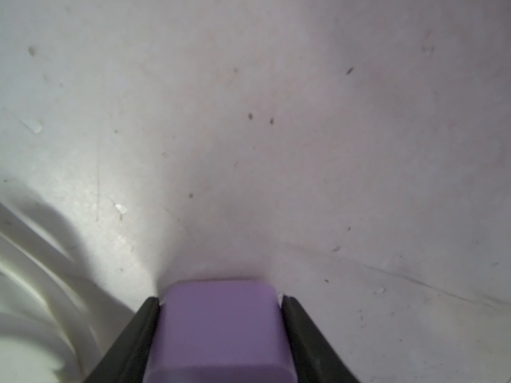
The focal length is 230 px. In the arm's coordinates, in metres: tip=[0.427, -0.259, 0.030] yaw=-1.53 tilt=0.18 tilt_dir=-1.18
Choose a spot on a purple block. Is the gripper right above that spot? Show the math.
Purple block: pixel (219, 337)
Where the gripper would land: (224, 310)
Error right in the image ~ -0.004 m
Error up in the image ~ 0.008 m, ignoring height (the point only appears below the landing spot because of the viewpoint)
Image right, in the arm's axes = (cos(yaw), sin(yaw)) = (cos(-1.53), sin(-1.53)) = (0.041, -0.999)
Image up, in the arm's axes = (-sin(yaw), cos(yaw)) = (0.999, 0.041)
Move = error right * image right + error up * image up = -0.004 * (0.041, -0.999) + 0.008 * (0.999, 0.041) = (0.008, 0.004) m
New position = tip + move = (0.427, -0.259) + (0.008, 0.004) = (0.435, -0.255) m
Length of the move = sqrt(0.008**2 + 0.004**2) = 0.009 m
Lined up (within 0.02 m)? 0.009 < 0.02, so yes
